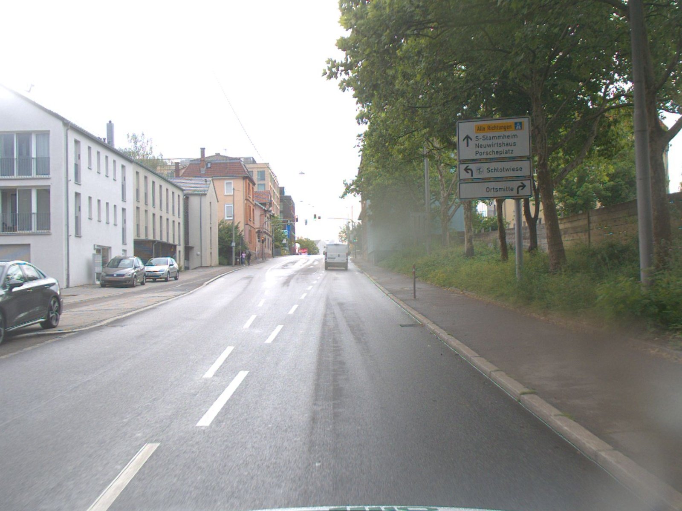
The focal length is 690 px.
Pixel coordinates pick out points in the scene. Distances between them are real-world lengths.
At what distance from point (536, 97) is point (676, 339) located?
44.0 ft

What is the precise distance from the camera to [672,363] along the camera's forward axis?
8411 mm

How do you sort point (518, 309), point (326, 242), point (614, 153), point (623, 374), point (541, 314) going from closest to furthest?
point (623, 374) → point (541, 314) → point (518, 309) → point (614, 153) → point (326, 242)

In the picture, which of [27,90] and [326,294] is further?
[27,90]

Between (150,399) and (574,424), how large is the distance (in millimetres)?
4335

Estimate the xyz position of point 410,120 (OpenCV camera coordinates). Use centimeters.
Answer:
(232, -430, 2290)

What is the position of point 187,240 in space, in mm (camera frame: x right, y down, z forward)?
(-16732, -1581, 75064)

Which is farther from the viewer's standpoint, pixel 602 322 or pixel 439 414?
pixel 602 322

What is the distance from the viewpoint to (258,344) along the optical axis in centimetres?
1179

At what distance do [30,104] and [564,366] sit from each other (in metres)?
33.8

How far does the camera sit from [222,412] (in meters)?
6.76

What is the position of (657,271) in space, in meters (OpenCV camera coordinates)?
(5.74, 0.28, 12.40)

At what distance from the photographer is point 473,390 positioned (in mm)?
7794

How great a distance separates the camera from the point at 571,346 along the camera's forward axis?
10.3 metres

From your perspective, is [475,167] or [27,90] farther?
[27,90]

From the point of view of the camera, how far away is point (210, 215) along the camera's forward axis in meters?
77.5

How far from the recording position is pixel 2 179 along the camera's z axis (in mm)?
35482

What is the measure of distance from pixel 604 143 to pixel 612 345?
1712 centimetres

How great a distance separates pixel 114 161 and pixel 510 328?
36485 millimetres

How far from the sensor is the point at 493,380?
8414mm

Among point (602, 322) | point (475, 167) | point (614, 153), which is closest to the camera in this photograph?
point (602, 322)

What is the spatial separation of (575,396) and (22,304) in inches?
399

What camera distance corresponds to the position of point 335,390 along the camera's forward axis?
7868 mm
